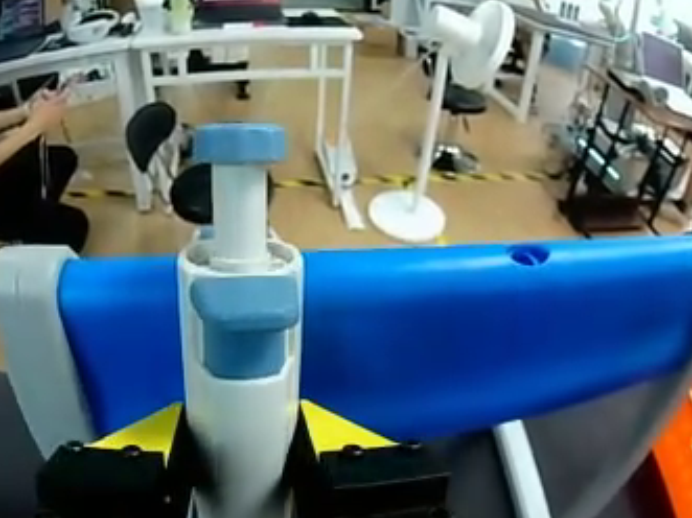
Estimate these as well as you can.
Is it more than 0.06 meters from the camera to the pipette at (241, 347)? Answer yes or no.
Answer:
Yes
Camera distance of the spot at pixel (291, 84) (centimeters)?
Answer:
297.6 centimeters
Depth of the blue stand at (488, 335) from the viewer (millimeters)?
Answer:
131 millimeters
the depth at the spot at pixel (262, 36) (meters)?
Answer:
1.338 meters
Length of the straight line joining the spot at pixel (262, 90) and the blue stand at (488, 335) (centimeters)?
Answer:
302.0 centimeters
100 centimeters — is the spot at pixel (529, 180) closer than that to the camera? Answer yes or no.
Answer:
No
